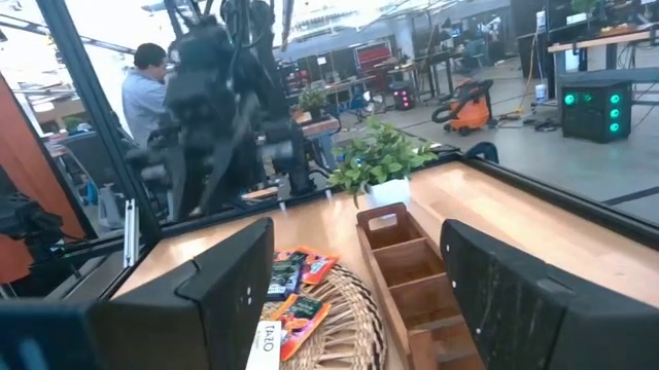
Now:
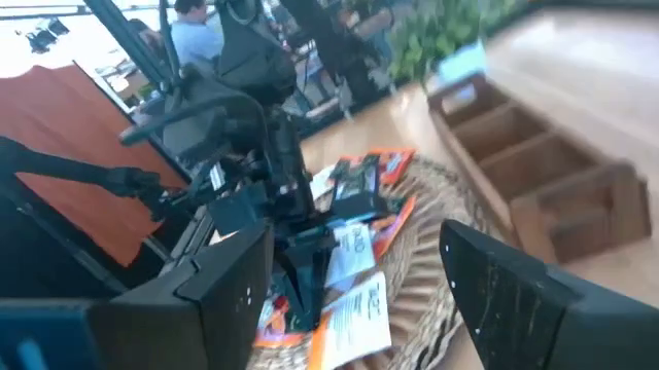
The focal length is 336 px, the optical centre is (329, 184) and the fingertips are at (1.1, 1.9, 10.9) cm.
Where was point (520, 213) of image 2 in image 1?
[416, 340]
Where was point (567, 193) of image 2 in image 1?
[455, 329]
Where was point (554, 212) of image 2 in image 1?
[442, 342]
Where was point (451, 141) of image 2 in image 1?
[370, 259]
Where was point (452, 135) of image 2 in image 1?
[372, 254]
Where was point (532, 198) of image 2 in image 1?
[427, 330]
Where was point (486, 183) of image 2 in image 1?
[393, 306]
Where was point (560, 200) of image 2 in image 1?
[448, 334]
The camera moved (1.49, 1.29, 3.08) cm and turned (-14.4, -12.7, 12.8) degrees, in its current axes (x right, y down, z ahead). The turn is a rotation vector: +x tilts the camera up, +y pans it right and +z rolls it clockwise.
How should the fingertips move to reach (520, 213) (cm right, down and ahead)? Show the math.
Same point in image 1: (416, 340)
Lens distortion: small, but the parallax is too slight for a reliable depth
Estimated depth: about 20.3 cm
Right of the camera: about 11.7 cm
Down from the camera: about 1.8 cm
Offset = (right, down, depth) - fingertips = (11.7, 1.8, 20.3) - (1.1, 1.9, 10.9) = (10.6, -0.1, 9.4) cm
If I closed now, would that point be between the fingertips? no
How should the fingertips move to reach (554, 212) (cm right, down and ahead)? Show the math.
Same point in image 1: (442, 342)
Lens distortion: small, but the parallax is too slight for a reliable depth
Estimated depth: about 20.3 cm
Right of the camera: about 13.8 cm
Down from the camera: about 1.7 cm
Offset = (right, down, depth) - fingertips = (13.8, 1.7, 20.3) - (1.1, 1.9, 10.9) = (12.7, -0.2, 9.4) cm
If I closed now, would that point be between the fingertips? no
